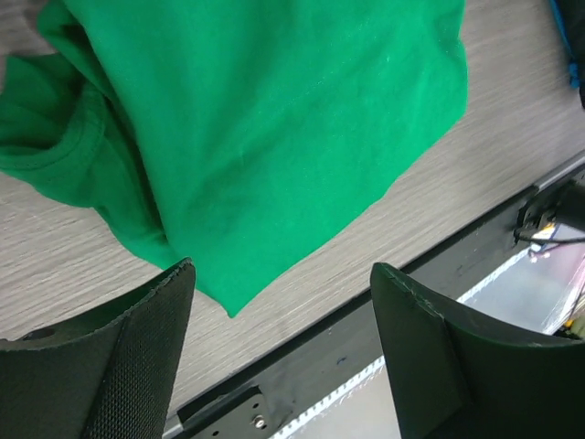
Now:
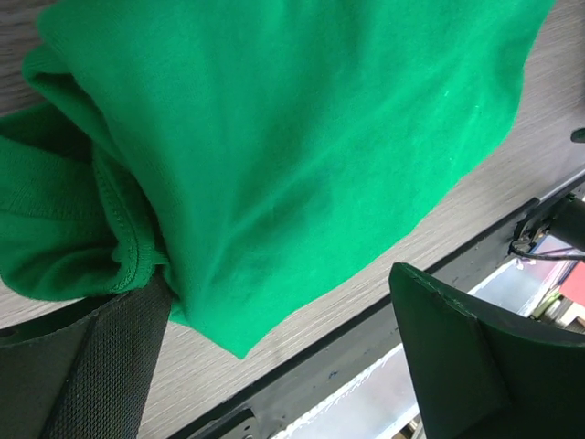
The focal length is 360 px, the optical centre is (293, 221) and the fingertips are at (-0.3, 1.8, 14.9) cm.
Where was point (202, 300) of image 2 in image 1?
[178, 222]
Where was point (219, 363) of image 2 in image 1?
[221, 329]
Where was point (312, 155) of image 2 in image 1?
[271, 106]
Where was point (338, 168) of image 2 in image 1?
[297, 122]
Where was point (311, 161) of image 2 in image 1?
[271, 113]
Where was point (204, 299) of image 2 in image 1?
[180, 222]
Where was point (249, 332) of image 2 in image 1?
[235, 282]
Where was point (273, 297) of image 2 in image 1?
[253, 243]
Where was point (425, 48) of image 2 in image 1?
[352, 9]
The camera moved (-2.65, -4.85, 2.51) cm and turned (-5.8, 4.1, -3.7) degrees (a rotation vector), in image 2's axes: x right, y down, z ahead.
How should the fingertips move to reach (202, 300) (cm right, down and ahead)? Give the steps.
In image 1: (178, 222)
Lens distortion: small
Without the rotation = (178, 222) rotated by (5.8, -4.1, 3.7) degrees = (149, 176)
Parallax in y = 176 - 300 = -124 px
Pixels from centre = 176 - 221 = -45 px
Depth = (focal length * move down - pixels from centre * move ahead) / parallax = (360 * (-4.85) - (-45) * 2.51) / (-124) = (-1746 - (-112.95)) / (-124) = -1633.05 / (-124) = 13.2 cm
Right of the camera = (x - centre x) * depth / focal length = (202 - 293) * 13.2 / 360 = -3.3 cm
Down from the camera = (y - centre y) * depth / focal length = (300 - 221) * 13.2 / 360 = 2.9 cm
Offset = (right, down, depth) - fingertips = (-3.3, 2.9, 13.2) - (-0.3, 1.8, 14.9) = (-3.0, 1.1, -1.7) cm
Would closing now pinch that exact spot? maybe
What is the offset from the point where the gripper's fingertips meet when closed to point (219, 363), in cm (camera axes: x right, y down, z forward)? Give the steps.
In image 1: (221, 329)
Lens distortion: small
Without the rotation = (221, 329) rotated by (5.8, -4.1, 3.7) degrees = (190, 286)
Parallax in y = 286 - 363 = -77 px
Pixels from centre = 286 - 221 = 65 px
Depth = (focal length * move down - pixels from centre * move ahead) / parallax = (360 * (-4.85) - 65 * 2.51) / (-77) = (-1746 - 163.15) / (-77) = -1909.15 / (-77) = 24.8 cm
Right of the camera = (x - centre x) * depth / focal length = (219 - 293) * 24.8 / 360 = -5.1 cm
Down from the camera = (y - centre y) * depth / focal length = (363 - 221) * 24.8 / 360 = 9.8 cm
Offset = (right, down, depth) - fingertips = (-5.1, 9.8, 24.8) - (-0.3, 1.8, 14.9) = (-4.8, 8.0, 9.9) cm
Would closing now pinch that exact spot? no
